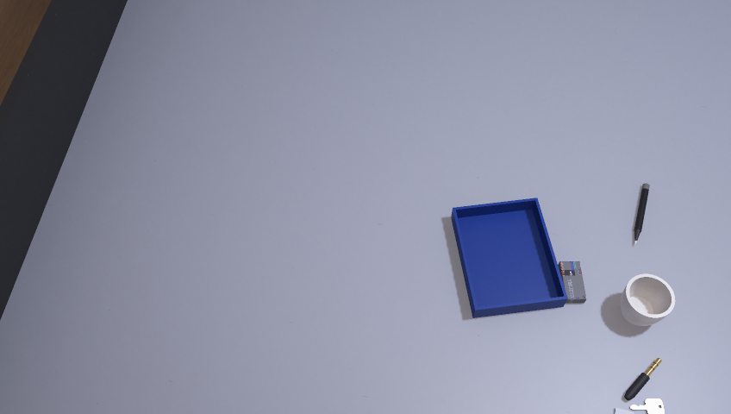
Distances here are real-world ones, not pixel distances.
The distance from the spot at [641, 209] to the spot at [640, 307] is 14.7 cm.
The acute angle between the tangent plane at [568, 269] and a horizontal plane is 0 degrees.
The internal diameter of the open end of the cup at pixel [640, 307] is 5.0 cm.
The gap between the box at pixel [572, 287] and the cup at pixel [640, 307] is 4.1 cm.
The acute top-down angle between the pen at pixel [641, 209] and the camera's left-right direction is 69 degrees.
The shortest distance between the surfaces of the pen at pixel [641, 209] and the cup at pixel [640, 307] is 7.0 cm.
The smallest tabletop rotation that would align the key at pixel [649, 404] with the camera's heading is 87 degrees.
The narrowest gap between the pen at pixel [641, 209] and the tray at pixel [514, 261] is 11.8 cm.
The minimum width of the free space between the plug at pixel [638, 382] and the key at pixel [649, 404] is 0.6 cm.
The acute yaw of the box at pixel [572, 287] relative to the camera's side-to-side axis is 89 degrees.
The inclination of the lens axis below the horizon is 59 degrees.
